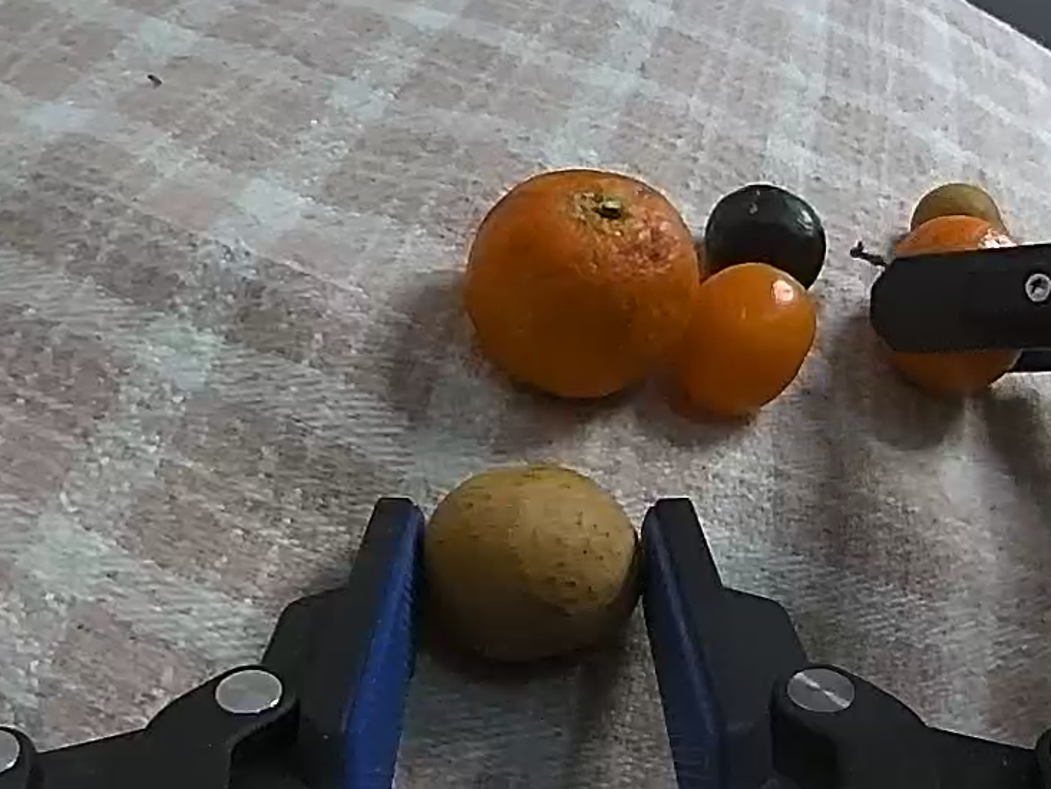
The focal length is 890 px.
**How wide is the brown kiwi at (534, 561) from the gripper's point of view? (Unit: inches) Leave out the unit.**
1.1

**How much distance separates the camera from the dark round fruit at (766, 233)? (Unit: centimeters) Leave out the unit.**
17.3

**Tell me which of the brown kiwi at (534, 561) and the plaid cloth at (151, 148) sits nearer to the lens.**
brown kiwi

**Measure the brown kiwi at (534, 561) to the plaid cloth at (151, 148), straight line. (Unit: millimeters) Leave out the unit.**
113

